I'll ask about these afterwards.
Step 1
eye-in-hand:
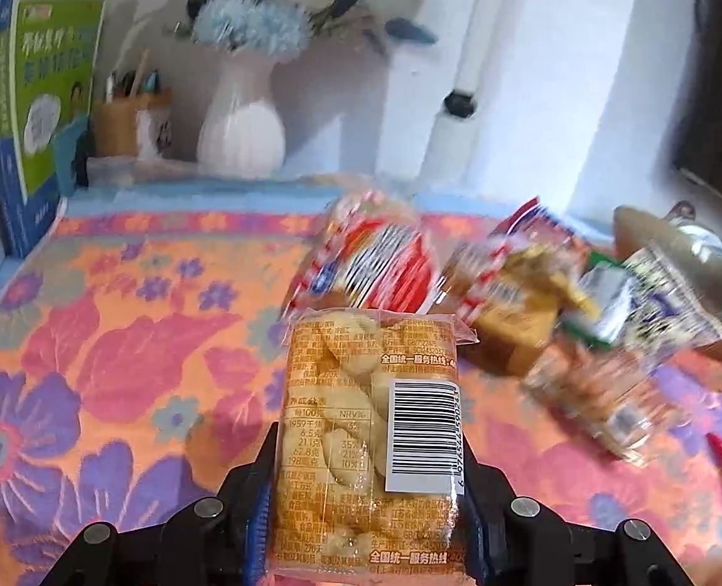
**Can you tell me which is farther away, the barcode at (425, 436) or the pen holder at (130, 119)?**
It would be the pen holder.

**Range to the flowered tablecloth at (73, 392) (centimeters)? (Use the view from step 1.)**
The flowered tablecloth at (73, 392) sits about 16.6 centimetres away.

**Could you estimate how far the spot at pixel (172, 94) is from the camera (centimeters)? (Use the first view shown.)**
36.0 centimetres.

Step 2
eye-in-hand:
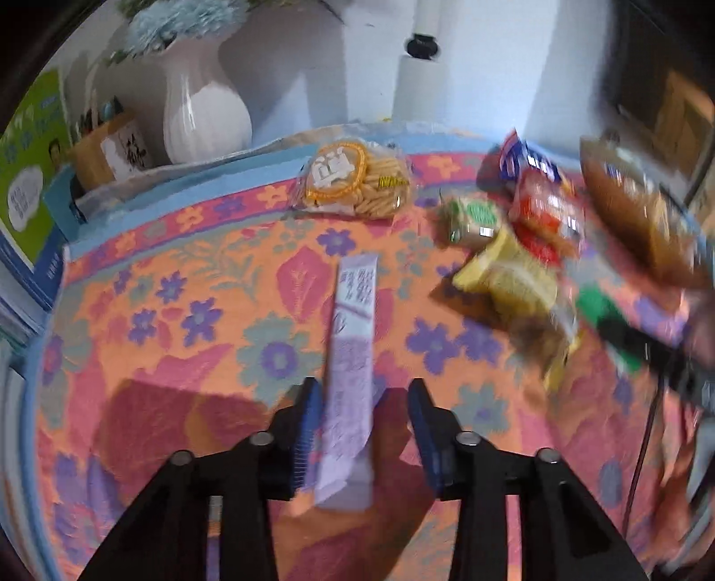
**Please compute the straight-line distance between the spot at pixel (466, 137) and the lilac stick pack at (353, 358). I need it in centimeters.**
My estimate is 25.7 centimetres.

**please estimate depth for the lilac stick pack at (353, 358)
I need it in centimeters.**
I'd estimate 13.6 centimetres.

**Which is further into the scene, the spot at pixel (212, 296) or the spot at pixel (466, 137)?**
It would be the spot at pixel (466, 137).

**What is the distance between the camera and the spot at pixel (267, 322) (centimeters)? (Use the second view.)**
Roughly 14.8 centimetres.

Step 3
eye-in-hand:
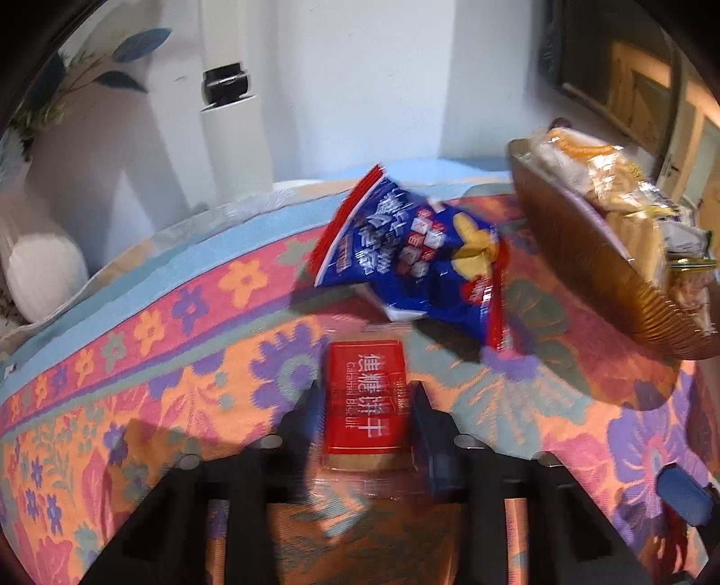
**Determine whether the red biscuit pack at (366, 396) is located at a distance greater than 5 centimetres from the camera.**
Yes

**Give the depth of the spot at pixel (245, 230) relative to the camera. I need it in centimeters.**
Its depth is about 16.1 centimetres.

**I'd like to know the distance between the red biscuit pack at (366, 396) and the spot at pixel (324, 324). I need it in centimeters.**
It comes to 4.8 centimetres.

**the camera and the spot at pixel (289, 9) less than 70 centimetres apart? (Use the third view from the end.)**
Yes

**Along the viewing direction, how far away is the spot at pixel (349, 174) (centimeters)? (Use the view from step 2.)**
16.5 centimetres.

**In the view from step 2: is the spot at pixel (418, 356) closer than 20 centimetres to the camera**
Yes

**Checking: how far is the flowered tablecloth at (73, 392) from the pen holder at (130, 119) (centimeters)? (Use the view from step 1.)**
I get 28.2 centimetres.

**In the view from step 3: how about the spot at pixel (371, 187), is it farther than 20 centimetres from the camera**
No

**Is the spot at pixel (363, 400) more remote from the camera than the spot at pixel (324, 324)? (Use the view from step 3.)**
No

